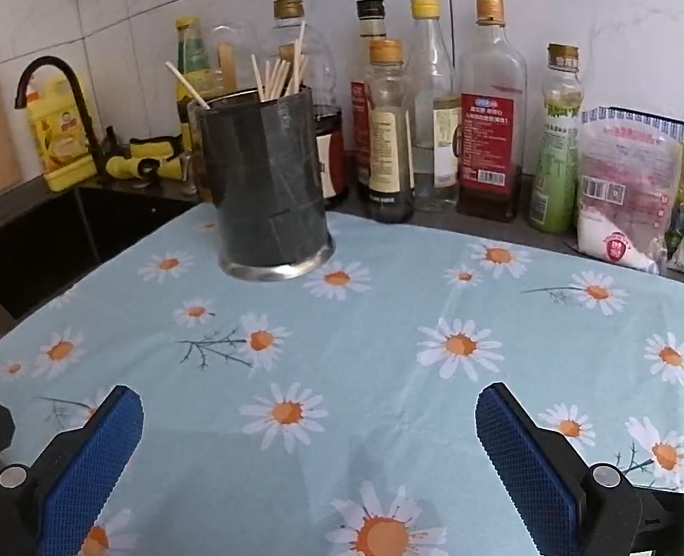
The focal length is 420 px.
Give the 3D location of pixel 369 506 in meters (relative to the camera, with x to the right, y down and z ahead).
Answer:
(0.017, 0.121, 0.198)

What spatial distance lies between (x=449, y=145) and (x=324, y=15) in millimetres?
247

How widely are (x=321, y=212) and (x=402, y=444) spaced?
235 mm

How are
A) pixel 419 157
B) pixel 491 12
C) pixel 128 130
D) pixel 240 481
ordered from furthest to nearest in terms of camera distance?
pixel 128 130
pixel 419 157
pixel 491 12
pixel 240 481

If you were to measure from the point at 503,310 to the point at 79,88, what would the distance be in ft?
2.565

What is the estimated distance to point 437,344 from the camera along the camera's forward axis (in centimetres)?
30.1

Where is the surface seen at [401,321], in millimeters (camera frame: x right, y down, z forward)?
(47, 34, 326)

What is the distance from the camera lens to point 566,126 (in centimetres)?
36.7

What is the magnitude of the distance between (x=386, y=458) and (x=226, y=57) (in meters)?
0.457

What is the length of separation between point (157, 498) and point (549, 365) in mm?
272

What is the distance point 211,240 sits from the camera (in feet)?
1.512

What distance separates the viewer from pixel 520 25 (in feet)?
1.231

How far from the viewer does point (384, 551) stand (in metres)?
0.175

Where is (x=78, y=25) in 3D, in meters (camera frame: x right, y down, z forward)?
(-0.585, -0.578, 0.673)

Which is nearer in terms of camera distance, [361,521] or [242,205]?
[361,521]

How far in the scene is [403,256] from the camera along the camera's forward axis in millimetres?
408

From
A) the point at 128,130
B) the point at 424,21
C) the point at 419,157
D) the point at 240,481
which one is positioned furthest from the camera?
the point at 128,130

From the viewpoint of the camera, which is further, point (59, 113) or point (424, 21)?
point (59, 113)

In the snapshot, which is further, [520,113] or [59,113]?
[59,113]

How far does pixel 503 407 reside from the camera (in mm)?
98

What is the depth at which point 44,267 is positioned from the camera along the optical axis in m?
0.691

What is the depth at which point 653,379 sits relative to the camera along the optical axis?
24.2 cm

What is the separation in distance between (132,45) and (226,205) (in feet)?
1.868
